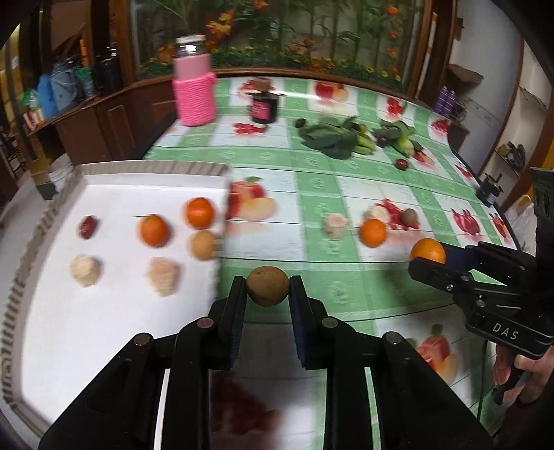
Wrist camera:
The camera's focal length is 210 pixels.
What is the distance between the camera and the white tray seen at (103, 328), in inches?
It's about 5.0 in away.

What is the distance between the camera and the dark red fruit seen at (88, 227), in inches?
It's about 6.8 in away.

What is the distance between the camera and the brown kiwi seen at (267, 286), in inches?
It's about 4.2 in away.

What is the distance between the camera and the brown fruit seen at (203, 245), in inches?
It's about 6.8 in away.

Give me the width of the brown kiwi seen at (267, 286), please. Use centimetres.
Somewhere near 2.3 cm.

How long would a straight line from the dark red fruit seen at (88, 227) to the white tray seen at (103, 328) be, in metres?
Estimated: 0.112 m.

